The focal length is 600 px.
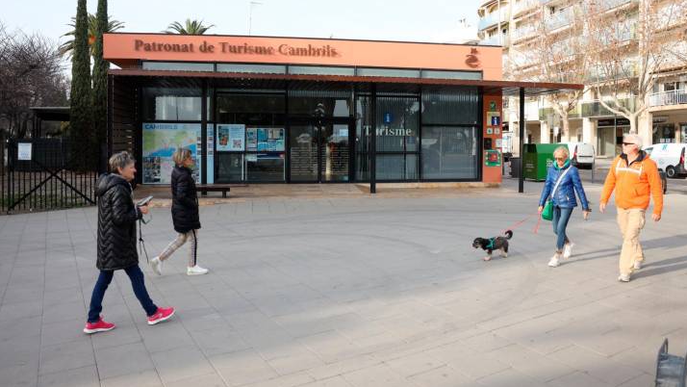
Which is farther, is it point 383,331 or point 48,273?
point 48,273

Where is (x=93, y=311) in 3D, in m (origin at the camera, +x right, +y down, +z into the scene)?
(-2.13, 1.01, 5.10)

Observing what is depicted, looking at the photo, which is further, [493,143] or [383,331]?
[493,143]

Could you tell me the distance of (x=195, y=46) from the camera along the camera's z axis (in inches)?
750

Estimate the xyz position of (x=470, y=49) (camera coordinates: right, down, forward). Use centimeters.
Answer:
(438, -494, 2060)

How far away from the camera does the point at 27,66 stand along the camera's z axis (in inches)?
969

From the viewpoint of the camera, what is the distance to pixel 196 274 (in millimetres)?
7304

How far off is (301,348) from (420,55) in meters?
17.0

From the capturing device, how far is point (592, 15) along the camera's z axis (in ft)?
112

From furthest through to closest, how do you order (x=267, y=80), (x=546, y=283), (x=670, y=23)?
(x=670, y=23) > (x=267, y=80) > (x=546, y=283)

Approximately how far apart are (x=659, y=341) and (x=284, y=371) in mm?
2975

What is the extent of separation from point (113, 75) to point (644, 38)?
28.4 meters

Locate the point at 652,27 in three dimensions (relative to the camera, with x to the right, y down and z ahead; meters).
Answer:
(16.05, -8.62, 31.21)

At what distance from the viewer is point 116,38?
1849cm

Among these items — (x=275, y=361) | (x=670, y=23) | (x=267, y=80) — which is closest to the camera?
(x=275, y=361)

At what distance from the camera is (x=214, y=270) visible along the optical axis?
7.54 m

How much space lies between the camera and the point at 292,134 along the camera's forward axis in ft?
62.5

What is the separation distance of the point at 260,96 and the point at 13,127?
30627 millimetres

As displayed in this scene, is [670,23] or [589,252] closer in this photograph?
[589,252]

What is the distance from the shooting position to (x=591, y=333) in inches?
196

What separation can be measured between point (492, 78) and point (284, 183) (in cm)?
798

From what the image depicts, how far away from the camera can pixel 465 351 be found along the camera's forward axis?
461 cm

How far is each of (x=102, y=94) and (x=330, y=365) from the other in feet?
97.5
